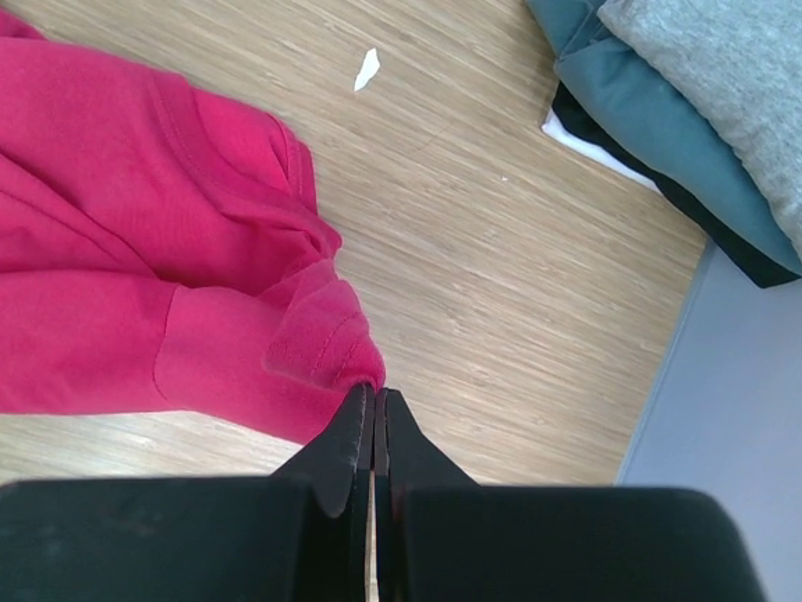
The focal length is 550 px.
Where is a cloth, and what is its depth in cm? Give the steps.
Position in the image: (137, 250)
Edge pixels: (142, 410), (170, 73)
Apparent size = sqrt((170 - 142)^2 + (410 - 73)^2) = 338 px
True size: about 18.6 cm
Depth = focal length * true size / apparent size = 550 * 18.6 / 338 = 30.3 cm
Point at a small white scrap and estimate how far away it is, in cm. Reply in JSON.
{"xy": [372, 63], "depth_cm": 34.8}
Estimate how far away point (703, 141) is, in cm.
31.3
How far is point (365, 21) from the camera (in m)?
0.343
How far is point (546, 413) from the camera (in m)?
0.412
